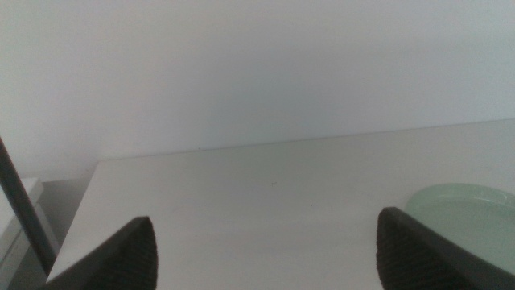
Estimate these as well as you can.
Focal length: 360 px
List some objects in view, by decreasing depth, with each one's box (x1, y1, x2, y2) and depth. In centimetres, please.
- light green plate: [405, 184, 515, 274], 47.4 cm
- black metal pole: [0, 138, 56, 275], 37.5 cm

